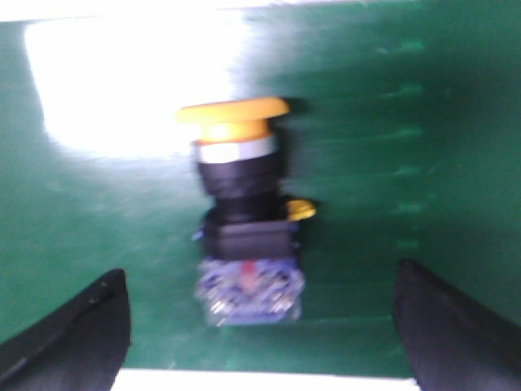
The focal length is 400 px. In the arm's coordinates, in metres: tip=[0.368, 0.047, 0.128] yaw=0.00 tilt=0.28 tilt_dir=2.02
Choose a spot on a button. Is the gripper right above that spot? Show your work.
Button: pixel (244, 211)
Spot straight below the gripper: (282, 248)
Offset right in the image ≈ -0.015 m
Offset up in the image ≈ 0.016 m
Image right, in the arm's axes = (cos(yaw), sin(yaw)) = (cos(0.00), sin(0.00)) = (1.000, 0.000)
Image up, in the arm's axes = (-sin(yaw), cos(yaw)) = (0.000, 1.000)
Move = offset right × image right + offset up × image up = -0.015 × (1.000, 0.000) + 0.016 × (0.000, 1.000) = (-0.015, 0.016) m
Goal = tip + move = (0.368, 0.047) + (-0.015, 0.016) = (0.353, 0.063) m
Distance to move = √((-0.015)² + 0.016²) = 0.022 m
Lined up (within 0.02 m)? 0.022 ≥ 0.02, so no
